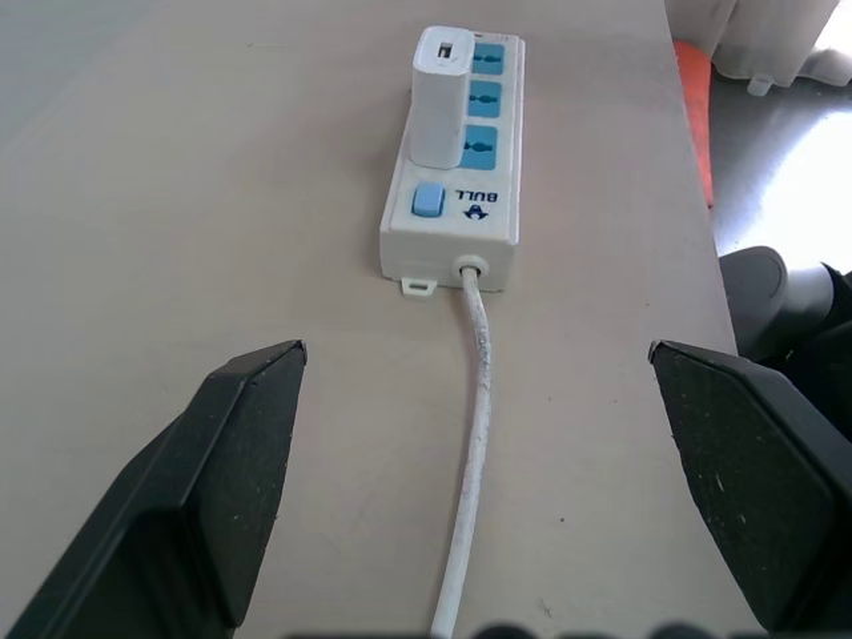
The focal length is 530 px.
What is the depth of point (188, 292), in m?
0.245
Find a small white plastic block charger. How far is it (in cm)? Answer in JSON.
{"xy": [450, 207], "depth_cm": 22.2}
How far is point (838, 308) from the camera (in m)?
0.340
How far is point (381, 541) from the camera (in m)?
0.181
